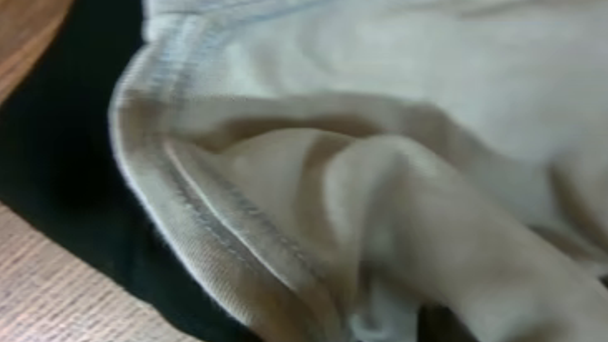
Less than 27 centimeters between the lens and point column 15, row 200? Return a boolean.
true
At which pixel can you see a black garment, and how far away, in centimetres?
column 73, row 151, 15.0 centimeters
